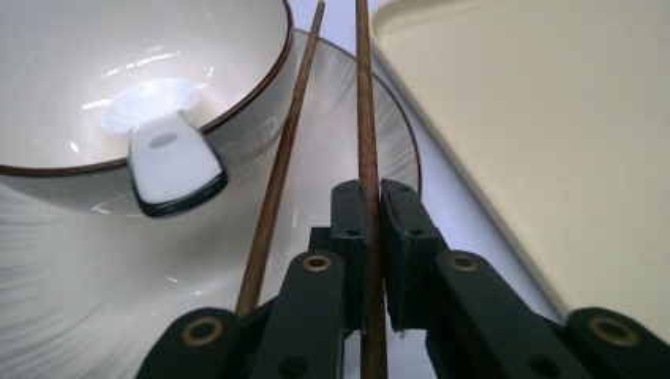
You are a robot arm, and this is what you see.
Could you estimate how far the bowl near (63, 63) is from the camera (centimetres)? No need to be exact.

14 cm

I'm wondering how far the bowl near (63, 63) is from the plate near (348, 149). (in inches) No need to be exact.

5 in

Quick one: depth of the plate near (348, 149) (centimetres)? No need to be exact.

17 cm

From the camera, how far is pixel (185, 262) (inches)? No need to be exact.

6 in

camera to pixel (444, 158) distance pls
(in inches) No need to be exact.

7 in

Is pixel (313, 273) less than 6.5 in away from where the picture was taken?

yes

